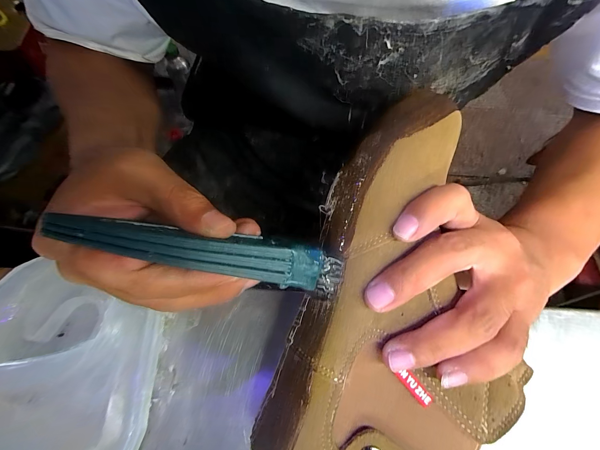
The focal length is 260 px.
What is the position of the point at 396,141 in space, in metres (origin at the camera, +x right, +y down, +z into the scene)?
(0.057, -0.050, 0.154)

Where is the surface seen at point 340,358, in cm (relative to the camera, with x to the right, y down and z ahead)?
(2.2, 7.3, 14.3)

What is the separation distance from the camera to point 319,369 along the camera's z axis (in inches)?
5.61

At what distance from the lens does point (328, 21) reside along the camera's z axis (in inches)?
5.42

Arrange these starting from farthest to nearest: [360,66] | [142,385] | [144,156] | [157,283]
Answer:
[142,385] > [360,66] > [144,156] > [157,283]

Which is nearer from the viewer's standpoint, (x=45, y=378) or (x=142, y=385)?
(x=45, y=378)

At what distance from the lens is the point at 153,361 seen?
0.698 feet

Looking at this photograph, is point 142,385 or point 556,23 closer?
point 556,23

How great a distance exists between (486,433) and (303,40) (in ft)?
0.78

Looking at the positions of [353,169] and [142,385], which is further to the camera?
[142,385]

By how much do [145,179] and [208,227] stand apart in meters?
0.04

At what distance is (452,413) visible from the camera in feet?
0.46

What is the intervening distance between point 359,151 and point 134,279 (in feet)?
0.45

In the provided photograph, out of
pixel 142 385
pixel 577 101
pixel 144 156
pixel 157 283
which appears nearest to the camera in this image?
pixel 157 283

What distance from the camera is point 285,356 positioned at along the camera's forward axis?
0.519 ft

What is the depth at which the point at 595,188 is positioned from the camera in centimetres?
21.0

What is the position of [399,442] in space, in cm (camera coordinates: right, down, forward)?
(5.3, 11.6, 13.9)

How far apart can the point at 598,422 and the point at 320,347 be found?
10.60 inches

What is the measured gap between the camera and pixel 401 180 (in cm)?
14.9

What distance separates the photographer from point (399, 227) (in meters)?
0.14

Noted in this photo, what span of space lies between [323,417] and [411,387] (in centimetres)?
5.0

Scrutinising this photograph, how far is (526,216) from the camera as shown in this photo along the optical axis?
215 millimetres

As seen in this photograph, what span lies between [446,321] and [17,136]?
0.80m
